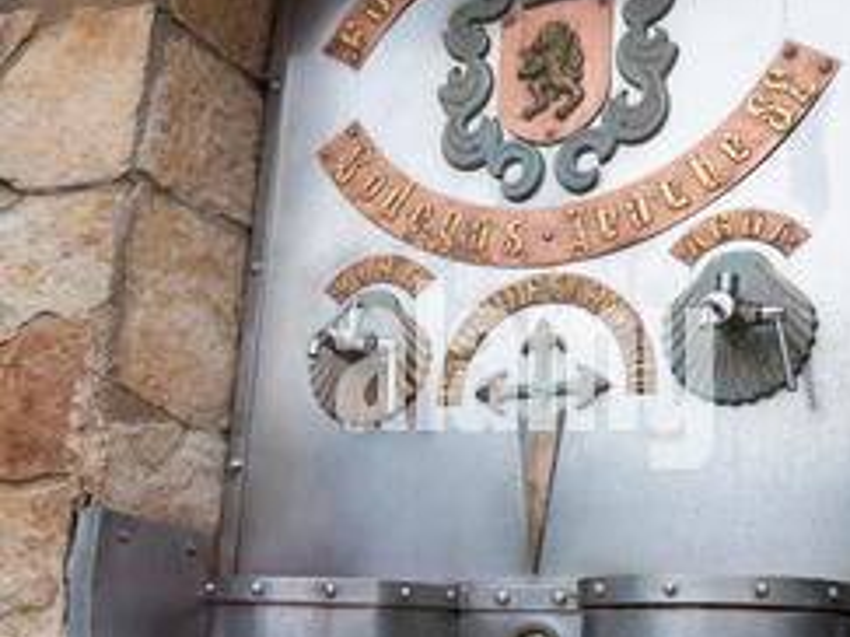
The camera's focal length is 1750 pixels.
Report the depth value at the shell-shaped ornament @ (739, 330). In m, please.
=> 2.26 m
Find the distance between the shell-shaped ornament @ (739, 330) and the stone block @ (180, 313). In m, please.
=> 0.81 m
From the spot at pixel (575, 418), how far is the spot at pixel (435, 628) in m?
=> 0.34 m
